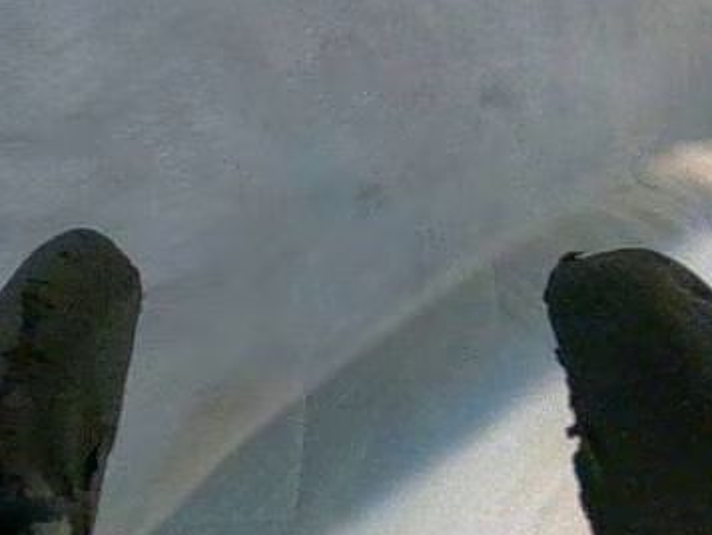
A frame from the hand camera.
Let me check the distance from the point at 635,300 to the pillow located at 308,40.
A: 15.2 cm
B: 59.8 cm
C: 30.1 cm
D: 118.7 cm
A
Camera-to-point at 399,480 range?
A: 63.3 cm
B: 30.3 cm
B
Which is closer to the camera if you compare the point at 621,406 and the pillow located at 308,40?
A: the pillow located at 308,40
B: the point at 621,406
B
Distance of the point at 513,52 from the lens?
A: 25.0 cm
B: 17.6 cm
C: 35.5 cm
A
Report the depth value at the point at 230,216.
A: 14.3 cm
B: 21.3 cm
B
